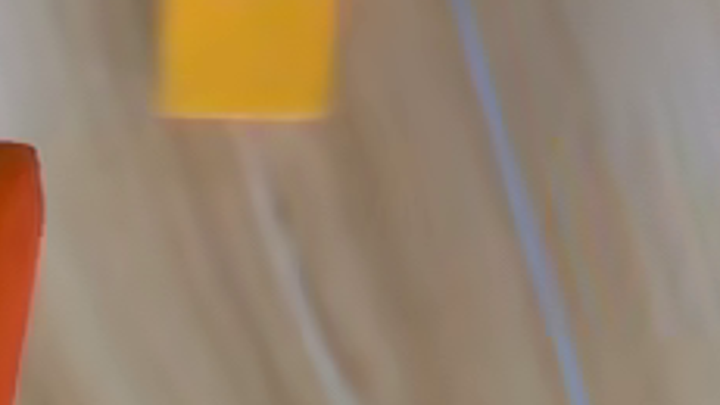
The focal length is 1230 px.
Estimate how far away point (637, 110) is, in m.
0.350
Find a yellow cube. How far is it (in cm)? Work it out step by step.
Position in the image: (244, 10)
Edge pixels: (164, 31), (335, 37)
Span in the image = √((335 - 164)² + (37 - 31)²) = 171 px
Real span ≈ 4.0 cm
Distance from the camera = focal length · real span / span in the image = 1230 · 4.0 / 171 = 28.8 cm
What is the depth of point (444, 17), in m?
0.332
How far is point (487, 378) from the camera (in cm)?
35.9
